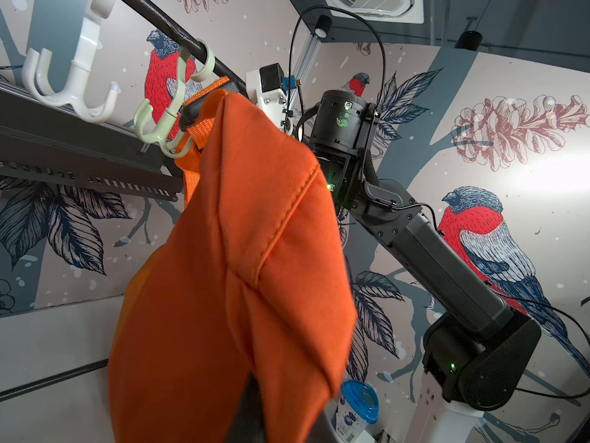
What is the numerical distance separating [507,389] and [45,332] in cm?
79.2

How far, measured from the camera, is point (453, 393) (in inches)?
13.20

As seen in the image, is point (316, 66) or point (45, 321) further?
point (316, 66)

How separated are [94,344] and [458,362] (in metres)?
0.68

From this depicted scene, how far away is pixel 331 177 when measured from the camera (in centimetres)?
29.3

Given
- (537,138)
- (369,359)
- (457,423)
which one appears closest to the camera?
(457,423)

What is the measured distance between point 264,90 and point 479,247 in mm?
620

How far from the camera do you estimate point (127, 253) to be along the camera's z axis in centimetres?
68.5

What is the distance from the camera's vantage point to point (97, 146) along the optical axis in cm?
47.6

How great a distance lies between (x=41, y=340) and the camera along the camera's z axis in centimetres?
46.8

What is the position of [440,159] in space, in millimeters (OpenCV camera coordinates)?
(371, -150, 666)

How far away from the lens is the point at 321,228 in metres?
0.08

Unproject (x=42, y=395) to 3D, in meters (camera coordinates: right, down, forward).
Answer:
(-0.428, 0.276, 0.393)

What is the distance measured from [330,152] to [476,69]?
597 mm

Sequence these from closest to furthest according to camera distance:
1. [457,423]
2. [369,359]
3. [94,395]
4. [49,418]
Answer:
[457,423] → [49,418] → [94,395] → [369,359]

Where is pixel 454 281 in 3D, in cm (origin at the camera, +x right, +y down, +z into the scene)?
(18.9, 6.7, 31.4)

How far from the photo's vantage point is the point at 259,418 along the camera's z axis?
0.06 m

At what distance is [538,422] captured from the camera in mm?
594

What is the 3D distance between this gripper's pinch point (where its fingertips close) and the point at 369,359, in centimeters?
75.4

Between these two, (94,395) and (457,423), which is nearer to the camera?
(457,423)

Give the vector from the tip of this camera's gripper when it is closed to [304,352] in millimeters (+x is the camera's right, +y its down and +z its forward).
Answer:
(10, -17, -30)

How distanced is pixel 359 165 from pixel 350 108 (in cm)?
5.9

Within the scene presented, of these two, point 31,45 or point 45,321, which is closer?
point 31,45

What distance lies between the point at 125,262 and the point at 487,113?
3.338 ft

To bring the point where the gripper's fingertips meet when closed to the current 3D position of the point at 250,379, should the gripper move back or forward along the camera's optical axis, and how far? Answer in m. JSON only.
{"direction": "back", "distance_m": 0.027}

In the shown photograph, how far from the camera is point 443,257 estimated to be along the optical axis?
1.011 ft

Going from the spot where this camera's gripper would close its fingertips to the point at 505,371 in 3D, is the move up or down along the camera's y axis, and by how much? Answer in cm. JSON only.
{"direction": "down", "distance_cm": 11.7}
